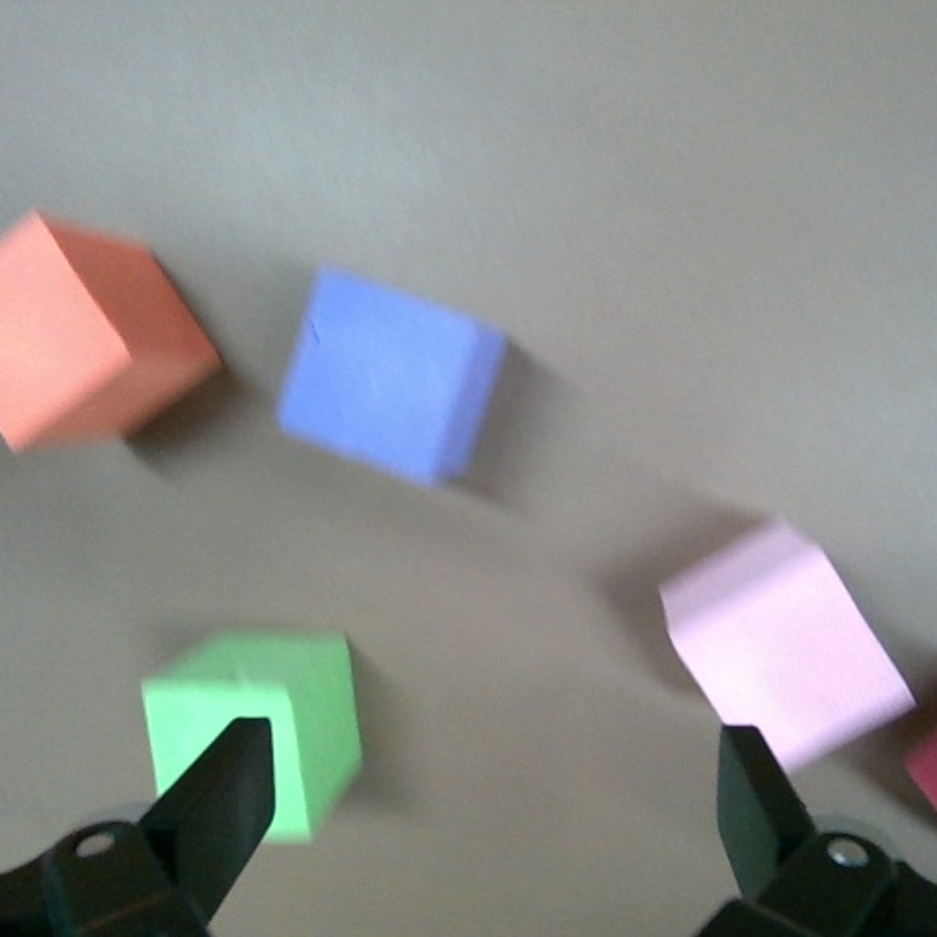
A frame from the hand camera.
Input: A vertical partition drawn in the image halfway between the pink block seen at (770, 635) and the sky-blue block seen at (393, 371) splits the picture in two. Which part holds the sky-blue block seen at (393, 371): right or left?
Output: left
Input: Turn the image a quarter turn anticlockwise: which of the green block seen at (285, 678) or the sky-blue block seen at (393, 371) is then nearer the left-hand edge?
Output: the sky-blue block
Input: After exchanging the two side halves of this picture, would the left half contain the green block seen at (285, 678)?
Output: no
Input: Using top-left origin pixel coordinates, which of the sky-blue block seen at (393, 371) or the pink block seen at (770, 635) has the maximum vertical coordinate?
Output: the pink block
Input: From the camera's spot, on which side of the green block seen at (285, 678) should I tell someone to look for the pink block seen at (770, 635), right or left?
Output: right
